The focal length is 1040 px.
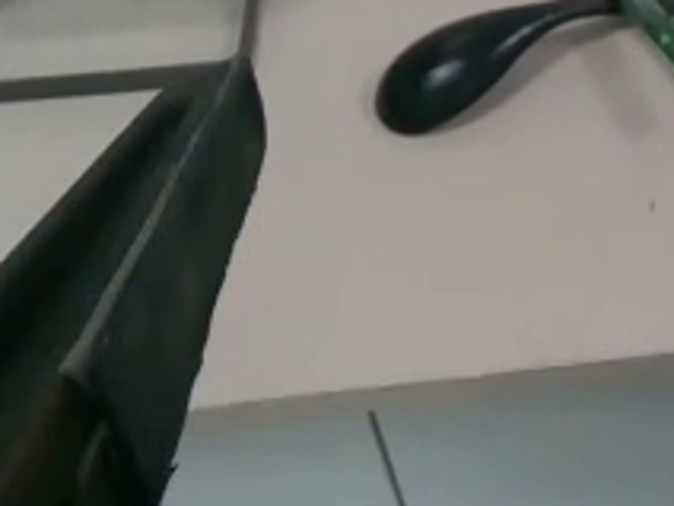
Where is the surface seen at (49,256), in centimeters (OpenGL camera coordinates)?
(-2.4, 0.0, -9.9)

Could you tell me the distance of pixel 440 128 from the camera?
39.4 cm

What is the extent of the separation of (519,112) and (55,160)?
0.568ft

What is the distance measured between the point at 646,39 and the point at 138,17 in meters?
0.211

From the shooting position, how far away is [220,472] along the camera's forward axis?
0.425 meters

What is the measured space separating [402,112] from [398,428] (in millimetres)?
115

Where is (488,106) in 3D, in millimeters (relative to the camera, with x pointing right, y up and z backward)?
(59, 56, -396)

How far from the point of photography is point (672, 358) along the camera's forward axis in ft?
1.078

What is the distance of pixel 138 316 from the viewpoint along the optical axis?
0.098m

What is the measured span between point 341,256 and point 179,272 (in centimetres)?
26.2

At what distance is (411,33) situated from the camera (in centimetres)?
42.4

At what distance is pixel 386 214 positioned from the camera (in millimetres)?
375

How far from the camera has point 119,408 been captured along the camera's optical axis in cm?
9.3

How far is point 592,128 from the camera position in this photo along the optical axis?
382mm

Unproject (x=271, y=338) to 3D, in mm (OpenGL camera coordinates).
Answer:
(-19, -27, -356)

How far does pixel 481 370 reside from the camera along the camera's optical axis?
0.336 meters
